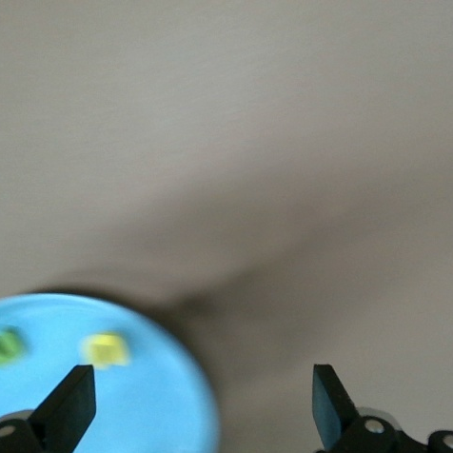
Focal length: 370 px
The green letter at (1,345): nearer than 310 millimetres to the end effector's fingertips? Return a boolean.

true

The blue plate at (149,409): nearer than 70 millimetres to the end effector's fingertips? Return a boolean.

false

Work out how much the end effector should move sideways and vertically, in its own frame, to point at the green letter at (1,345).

left 144 millimetres; down 22 millimetres

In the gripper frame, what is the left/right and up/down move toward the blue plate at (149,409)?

left 47 millimetres; down 74 millimetres

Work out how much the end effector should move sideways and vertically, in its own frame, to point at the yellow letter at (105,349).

left 74 millimetres; down 25 millimetres

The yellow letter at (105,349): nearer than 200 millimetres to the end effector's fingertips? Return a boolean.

true

